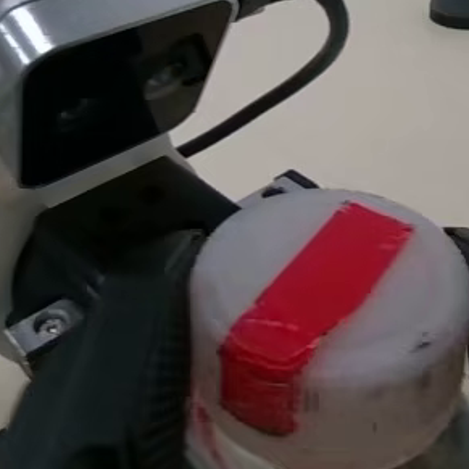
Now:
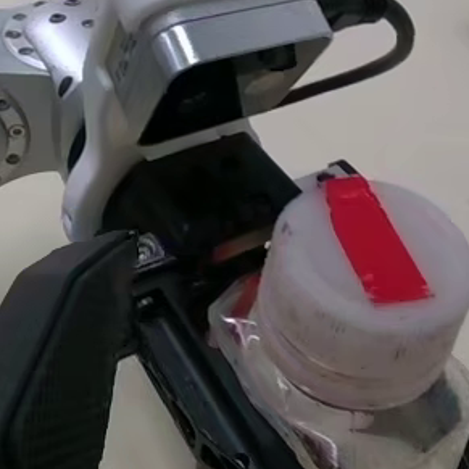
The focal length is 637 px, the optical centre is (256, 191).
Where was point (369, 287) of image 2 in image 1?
moved
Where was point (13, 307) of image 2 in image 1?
on the gripper
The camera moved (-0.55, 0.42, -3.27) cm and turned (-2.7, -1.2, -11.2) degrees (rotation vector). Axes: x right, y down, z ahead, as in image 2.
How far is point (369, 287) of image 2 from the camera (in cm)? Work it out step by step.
Same point in image 1: it moved, so can't triangulate
Estimated depth ≈ 10.7 cm
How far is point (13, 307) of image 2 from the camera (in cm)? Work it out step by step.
Same point in image 1: it moves with the camera, so can't triangulate
Estimated depth ≈ 7.4 cm
